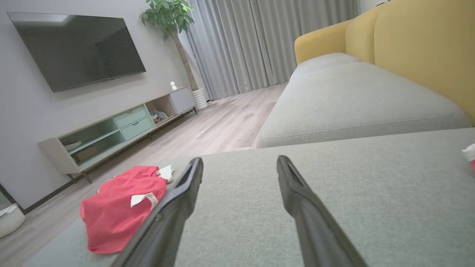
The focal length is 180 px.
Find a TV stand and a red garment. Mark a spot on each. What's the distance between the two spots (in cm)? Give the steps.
TV stand: at (111, 137), depth ≈ 205.2 cm
Red garment: at (118, 207), depth ≈ 29.5 cm
Difference across the image ≈ 125.2 cm
Depth difference = 205.2 - 29.5 = 175.7 cm
Straight-line distance = sqrt(difference across the image^2 + depth difference^2) = sqrt(125.2^2 + 175.7^2) = 215.7 cm
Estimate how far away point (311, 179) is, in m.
0.277
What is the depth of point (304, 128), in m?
0.554
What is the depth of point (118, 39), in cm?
227.5
